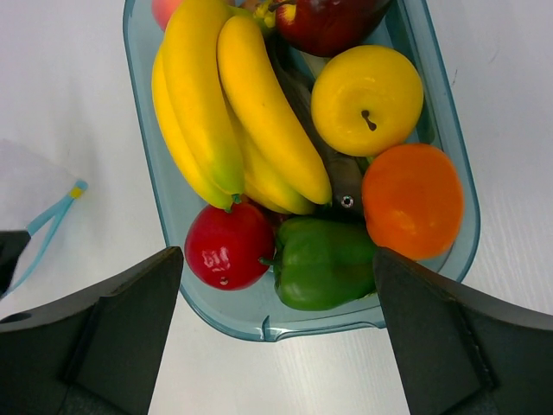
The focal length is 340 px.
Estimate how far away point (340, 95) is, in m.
0.226
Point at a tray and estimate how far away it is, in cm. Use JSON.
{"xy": [145, 129], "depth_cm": 31.0}
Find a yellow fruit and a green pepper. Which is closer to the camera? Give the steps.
Yellow fruit: at (366, 99), depth ≈ 22.3 cm
Green pepper: at (324, 264), depth ≈ 25.6 cm
Comparison: 22.3 < 25.6
Answer: yellow fruit
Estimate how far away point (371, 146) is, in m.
0.239
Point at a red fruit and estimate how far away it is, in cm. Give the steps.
Location: (229, 246)
Endpoints: (225, 211), (234, 290)
Apparent size = √((234 − 225)² + (290 − 211)²) = 80 px
Real size ≈ 6.5 cm
Depth = focal length × real size ÷ apparent size = 340 × 6.5 ÷ 80 = 27.6 cm
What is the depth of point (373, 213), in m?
0.234
